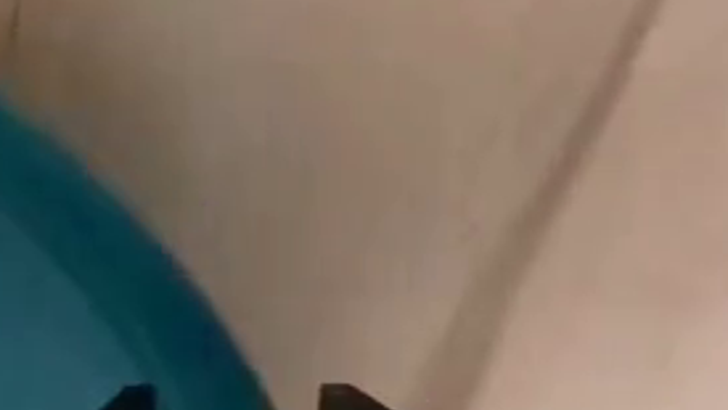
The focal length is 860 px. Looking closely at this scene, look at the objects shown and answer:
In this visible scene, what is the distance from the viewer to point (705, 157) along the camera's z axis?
124mm

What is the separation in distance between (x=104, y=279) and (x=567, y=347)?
2.69 inches

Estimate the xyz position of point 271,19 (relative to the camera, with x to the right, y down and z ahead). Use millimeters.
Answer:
(-12, -23, 109)

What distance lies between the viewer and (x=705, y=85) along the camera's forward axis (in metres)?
0.120

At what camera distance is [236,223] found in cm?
11.9

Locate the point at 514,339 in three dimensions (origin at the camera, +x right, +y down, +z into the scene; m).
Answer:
(0.021, 0.020, 0.133)

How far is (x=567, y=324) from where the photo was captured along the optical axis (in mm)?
133

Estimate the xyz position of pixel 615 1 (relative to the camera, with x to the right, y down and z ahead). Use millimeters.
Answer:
(29, -24, 114)

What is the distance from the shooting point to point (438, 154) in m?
0.119

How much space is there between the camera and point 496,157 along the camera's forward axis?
0.121 m

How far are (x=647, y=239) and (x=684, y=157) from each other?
12mm

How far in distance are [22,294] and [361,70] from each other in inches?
2.20

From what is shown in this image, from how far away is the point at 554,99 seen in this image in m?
0.118

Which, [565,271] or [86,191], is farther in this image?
[565,271]

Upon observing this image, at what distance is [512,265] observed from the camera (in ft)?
0.418

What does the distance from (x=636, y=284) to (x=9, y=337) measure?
90 mm

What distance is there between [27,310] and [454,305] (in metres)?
0.062

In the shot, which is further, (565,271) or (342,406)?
(565,271)

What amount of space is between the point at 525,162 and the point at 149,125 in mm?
50

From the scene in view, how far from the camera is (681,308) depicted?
133mm
